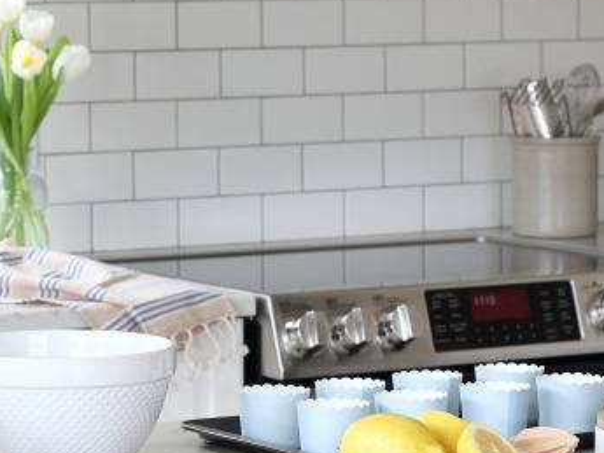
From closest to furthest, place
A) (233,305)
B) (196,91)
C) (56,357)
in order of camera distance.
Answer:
(56,357) < (233,305) < (196,91)

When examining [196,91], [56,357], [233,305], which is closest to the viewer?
[56,357]

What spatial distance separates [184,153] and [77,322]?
94 centimetres

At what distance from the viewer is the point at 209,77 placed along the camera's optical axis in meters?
4.21

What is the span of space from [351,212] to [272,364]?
3.28ft

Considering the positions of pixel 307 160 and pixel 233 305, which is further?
pixel 307 160

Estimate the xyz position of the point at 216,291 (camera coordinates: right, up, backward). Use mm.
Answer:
(-145, -110, -3419)

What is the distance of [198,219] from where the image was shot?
4246mm

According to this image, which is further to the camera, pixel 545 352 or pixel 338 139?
pixel 338 139

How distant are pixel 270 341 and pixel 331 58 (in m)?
1.05

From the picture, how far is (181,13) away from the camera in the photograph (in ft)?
13.6

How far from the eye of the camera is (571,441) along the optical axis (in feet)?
6.45

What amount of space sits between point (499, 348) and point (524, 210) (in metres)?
0.80

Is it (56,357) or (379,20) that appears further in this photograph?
(379,20)

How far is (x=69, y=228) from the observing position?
4.10m

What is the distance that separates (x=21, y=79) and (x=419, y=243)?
41.9 inches

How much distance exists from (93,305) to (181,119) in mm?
940

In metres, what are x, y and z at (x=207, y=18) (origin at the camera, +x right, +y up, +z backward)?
(-0.20, 0.43, -4.18)

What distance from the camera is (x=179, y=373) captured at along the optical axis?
3.35m

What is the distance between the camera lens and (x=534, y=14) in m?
4.56

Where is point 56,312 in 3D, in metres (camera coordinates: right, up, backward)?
(-0.40, -0.14, -3.31)

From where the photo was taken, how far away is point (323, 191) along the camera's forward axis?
14.3 ft

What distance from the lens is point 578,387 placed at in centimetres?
215
